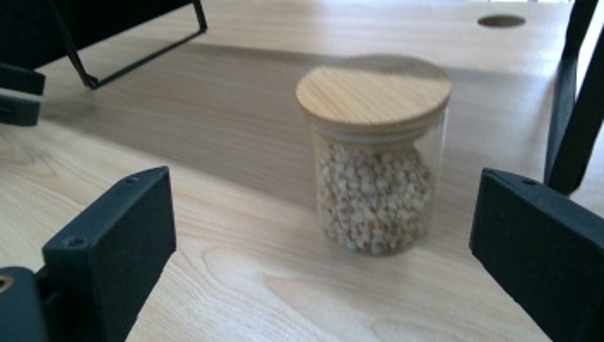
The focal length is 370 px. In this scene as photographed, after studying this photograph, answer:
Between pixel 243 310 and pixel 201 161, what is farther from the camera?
pixel 201 161

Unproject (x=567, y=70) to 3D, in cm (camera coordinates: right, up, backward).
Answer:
(22.3, 8.4, -31.7)

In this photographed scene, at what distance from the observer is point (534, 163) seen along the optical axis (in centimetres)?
23.6

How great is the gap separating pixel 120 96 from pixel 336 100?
0.325 metres

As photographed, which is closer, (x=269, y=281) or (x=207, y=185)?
(x=269, y=281)

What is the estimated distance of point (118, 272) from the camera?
69mm

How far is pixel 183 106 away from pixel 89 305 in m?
0.318

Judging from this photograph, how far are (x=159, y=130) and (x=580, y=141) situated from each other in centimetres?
30.0

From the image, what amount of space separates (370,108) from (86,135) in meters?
0.295

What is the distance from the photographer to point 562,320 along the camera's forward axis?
71 millimetres

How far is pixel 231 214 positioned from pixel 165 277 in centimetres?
5.4

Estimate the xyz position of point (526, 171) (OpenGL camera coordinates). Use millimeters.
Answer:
(136, 0, -230)

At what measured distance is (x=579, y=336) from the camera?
0.223 ft

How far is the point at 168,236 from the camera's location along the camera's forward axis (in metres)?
0.093

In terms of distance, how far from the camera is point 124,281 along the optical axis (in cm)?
7.1

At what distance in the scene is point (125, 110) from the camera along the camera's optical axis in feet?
1.217

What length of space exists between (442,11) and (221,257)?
449 millimetres

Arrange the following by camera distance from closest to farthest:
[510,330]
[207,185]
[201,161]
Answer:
[510,330] → [207,185] → [201,161]

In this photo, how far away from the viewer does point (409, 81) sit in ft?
0.542

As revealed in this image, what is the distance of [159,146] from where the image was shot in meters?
0.306

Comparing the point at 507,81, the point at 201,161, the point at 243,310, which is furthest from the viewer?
the point at 507,81

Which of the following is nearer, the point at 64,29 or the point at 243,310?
the point at 243,310

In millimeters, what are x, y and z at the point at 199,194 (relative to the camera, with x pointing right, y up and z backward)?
(-70, -16, -250)
